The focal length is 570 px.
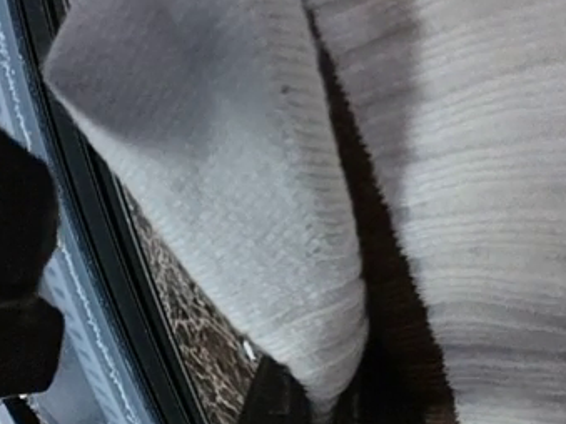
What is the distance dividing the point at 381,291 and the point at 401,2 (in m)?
0.039

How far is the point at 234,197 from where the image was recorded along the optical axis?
0.067 meters

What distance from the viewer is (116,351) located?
0.724 feet

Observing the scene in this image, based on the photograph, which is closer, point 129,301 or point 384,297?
point 384,297

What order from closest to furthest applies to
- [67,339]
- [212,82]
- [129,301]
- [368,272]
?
[212,82]
[368,272]
[129,301]
[67,339]

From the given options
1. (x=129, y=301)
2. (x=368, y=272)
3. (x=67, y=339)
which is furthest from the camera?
(x=67, y=339)

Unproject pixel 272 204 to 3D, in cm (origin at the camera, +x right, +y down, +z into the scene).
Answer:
(-0.1, -0.1, 6.6)

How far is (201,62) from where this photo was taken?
5.7cm

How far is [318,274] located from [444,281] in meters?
0.016

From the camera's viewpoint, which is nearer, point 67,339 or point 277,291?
point 277,291

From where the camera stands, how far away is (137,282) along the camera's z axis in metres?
0.177

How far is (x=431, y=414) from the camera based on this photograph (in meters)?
0.079

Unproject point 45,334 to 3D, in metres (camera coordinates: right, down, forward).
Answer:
(-0.040, 0.021, 0.090)

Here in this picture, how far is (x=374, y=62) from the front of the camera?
6.3 cm

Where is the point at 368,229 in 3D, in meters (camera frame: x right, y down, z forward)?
(0.011, 0.002, 0.075)

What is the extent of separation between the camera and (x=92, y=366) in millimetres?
255

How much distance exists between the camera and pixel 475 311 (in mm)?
66

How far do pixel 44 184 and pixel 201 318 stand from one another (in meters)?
0.096

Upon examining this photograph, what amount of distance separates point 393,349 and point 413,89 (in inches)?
1.54

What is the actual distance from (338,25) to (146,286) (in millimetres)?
125

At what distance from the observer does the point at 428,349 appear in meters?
0.076

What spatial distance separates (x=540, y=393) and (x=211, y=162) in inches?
1.88

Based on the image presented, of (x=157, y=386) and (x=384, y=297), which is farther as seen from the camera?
(x=157, y=386)
